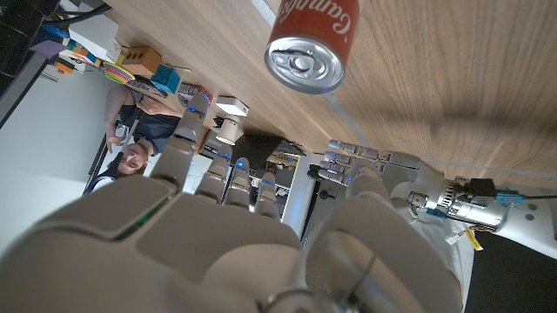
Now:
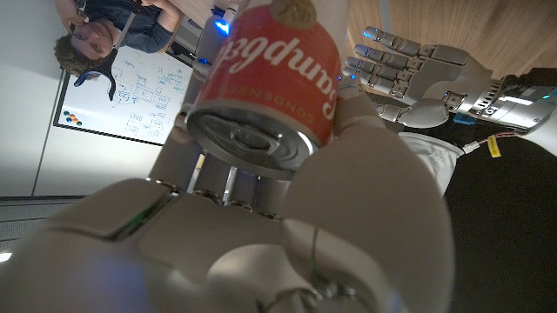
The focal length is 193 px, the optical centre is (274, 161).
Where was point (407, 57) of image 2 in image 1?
[370, 160]
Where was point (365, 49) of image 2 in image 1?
[334, 155]
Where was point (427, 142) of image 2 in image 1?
hidden
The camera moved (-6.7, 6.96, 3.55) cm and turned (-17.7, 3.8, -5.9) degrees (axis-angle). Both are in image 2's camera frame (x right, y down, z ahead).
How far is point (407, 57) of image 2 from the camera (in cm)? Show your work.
Same point in image 1: (370, 160)
Lens distortion: small, but non-square pixels can throw off triangulation
Depth ≈ 33.5 cm
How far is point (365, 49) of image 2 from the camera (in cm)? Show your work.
Same point in image 1: (334, 155)
Lens distortion: small, but non-square pixels can throw off triangulation
Depth ≈ 37.2 cm
